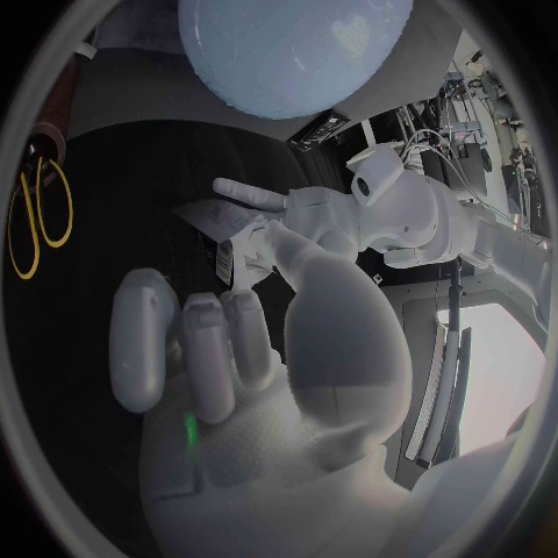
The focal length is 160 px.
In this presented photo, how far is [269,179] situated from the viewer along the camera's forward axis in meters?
0.92

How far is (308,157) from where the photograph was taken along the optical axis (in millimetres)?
1423

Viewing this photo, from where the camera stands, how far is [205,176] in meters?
0.58

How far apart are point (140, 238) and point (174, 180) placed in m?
0.22

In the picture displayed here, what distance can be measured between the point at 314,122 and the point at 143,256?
25.68 inches

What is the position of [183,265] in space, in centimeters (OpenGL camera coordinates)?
(-33.5, 3.8, -51.2)

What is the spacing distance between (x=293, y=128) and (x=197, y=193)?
0.42 meters

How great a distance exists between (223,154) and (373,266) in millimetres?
3086

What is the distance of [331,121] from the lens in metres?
0.38

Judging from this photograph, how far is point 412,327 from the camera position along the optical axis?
162.4 cm

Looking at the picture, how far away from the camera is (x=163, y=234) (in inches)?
17.92

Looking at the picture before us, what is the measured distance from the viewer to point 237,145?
72.8cm

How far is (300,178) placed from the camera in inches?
48.70

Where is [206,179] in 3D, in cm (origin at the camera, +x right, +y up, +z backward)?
(-29.8, 34.6, -59.0)

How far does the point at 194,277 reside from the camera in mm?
546

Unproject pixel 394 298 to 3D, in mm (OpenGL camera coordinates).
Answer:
(2164, -282, -2333)

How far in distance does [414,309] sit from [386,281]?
3.111ft
